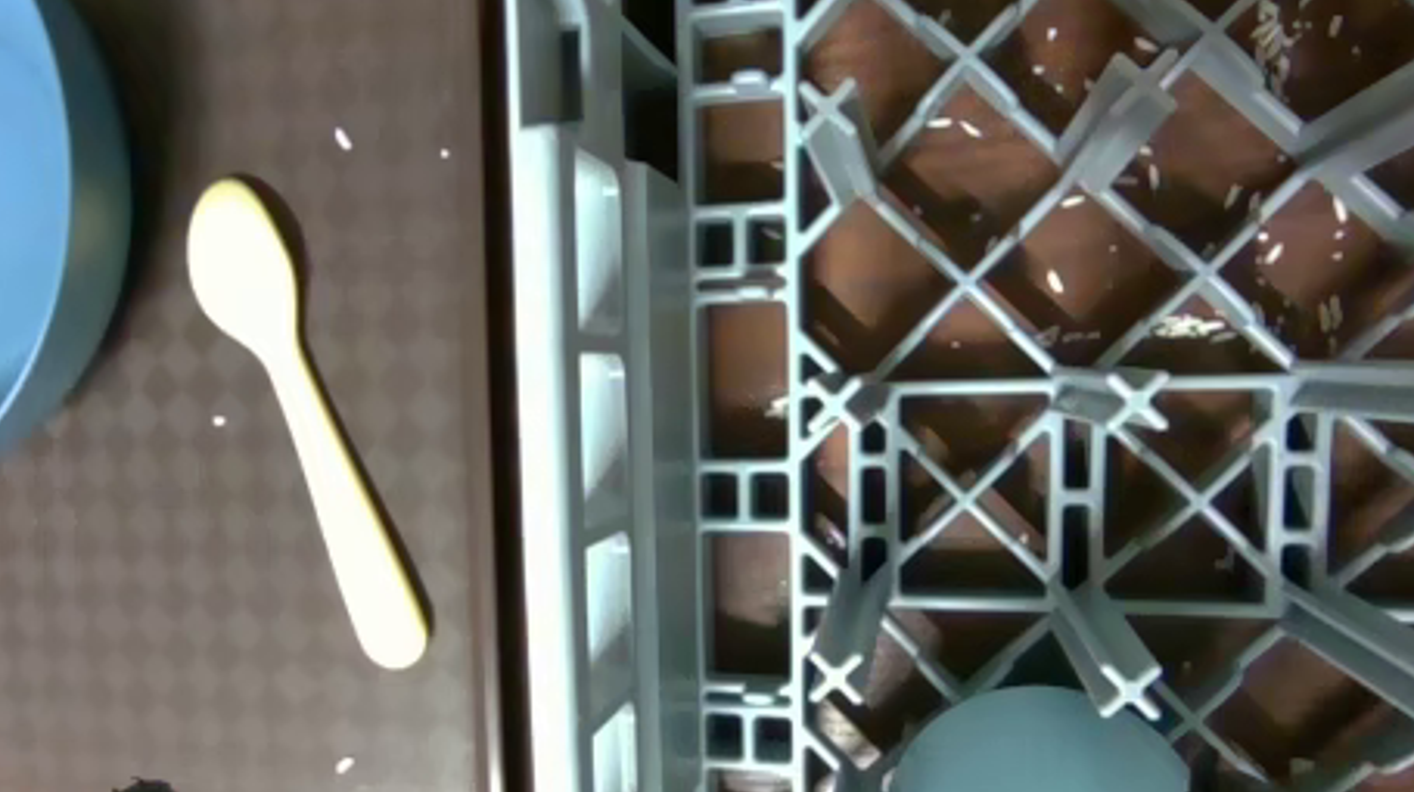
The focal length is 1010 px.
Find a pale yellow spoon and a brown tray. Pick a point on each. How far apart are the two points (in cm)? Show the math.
Pale yellow spoon: pixel (237, 262), depth ≈ 31.0 cm
Brown tray: pixel (73, 638), depth ≈ 34.8 cm
Gap in the image plane ≈ 14.2 cm
Depth gap = 34.8 - 31.0 = 3.8 cm
Distance = √(gap in the image plane² + depth gap²) = √(14.2² + 3.8²) = 14.7 cm
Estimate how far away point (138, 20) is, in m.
0.313
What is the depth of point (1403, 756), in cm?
23.3
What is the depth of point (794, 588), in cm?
27.1
